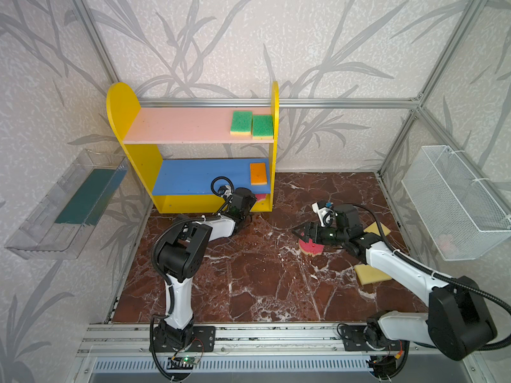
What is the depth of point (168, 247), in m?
0.543
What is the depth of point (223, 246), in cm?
96.8
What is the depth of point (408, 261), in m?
0.524
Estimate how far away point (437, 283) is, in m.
0.454
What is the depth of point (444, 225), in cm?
81.7
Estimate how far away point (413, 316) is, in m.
0.548
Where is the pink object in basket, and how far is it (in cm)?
(446, 245), 74.4 cm
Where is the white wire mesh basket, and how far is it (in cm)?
(469, 225), 62.4 cm
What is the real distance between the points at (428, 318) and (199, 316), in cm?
65.9
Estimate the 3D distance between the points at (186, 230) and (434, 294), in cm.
54.0
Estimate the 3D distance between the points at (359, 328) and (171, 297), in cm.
60.1
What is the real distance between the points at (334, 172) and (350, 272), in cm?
53.6
